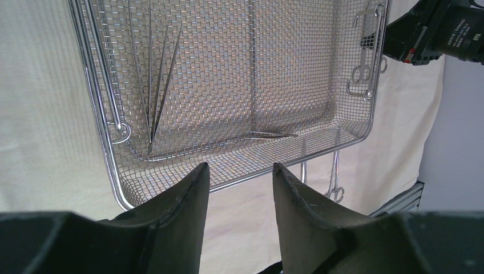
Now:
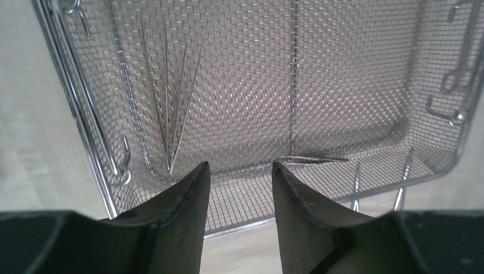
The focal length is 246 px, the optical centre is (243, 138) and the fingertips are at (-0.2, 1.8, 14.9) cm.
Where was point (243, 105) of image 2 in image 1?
[214, 85]
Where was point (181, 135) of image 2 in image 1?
[161, 112]
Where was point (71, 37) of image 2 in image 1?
out of view
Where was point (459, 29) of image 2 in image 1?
[359, 33]
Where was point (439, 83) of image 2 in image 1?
[351, 75]
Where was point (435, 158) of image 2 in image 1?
[356, 129]
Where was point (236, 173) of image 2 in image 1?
[209, 149]
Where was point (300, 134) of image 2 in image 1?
[259, 112]
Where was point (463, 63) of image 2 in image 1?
[363, 62]
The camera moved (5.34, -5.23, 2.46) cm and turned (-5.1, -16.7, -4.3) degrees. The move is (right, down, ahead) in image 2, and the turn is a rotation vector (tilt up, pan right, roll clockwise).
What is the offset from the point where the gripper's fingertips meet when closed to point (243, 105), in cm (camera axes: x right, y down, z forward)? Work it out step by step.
Same point in image 1: (214, 85)
Lens distortion: small
With the camera's turn undone = (214, 85) rotated by (5.1, 16.7, 4.3) degrees = (292, 61)
Disparity in x = 292 − 243 = 49 px
Pixels from centre = 292 − 243 = 49 px
Depth = (focal length × move right − pixels from centre × move ahead) / disparity = (246 × 5.34 − 49 × 2.46) / 49 = (1313.64 − 120.54) / 49 = 1193.1 / 49 = 24.3 cm
Right of the camera = (x − centre x) × depth / focal length = (243 − 243) × 24.3 / 246 = 0.0 cm
Down from the camera = (y − centre y) × depth / focal length = (105 − 138) × 24.3 / 246 = -3.3 cm
From the fingertips = (right, down, depth) − fingertips = (0.0, -3.3, 24.3) − (-0.2, 1.8, 14.9) = (0.2, -5.1, 9.4) cm
Between the fingers? no
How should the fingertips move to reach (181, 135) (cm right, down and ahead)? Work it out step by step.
Same point in image 1: (161, 112)
Lens distortion: small
With the camera's turn undone = (161, 112) rotated by (5.1, 16.7, 4.3) degrees = (238, 88)
Disparity in x = 238 − 181 = 57 px
Pixels from centre = 238 − 243 = -5 px
Depth = (focal length × move right − pixels from centre × move ahead) / disparity = (246 × 5.34 − (-5) × 2.46) / 57 = (1313.64 − (-12.3)) / 57 = 1325.94 / 57 = 23.3 cm
Right of the camera = (x − centre x) × depth / focal length = (181 − 243) × 23.3 / 246 = -5.9 cm
Down from the camera = (y − centre y) × depth / focal length = (135 − 138) × 23.3 / 246 = -0.3 cm
From the fingertips = (right, down, depth) − fingertips = (-5.9, -0.3, 23.3) − (-0.2, 1.8, 14.9) = (-5.7, -2.1, 8.4) cm
Between the fingers? no
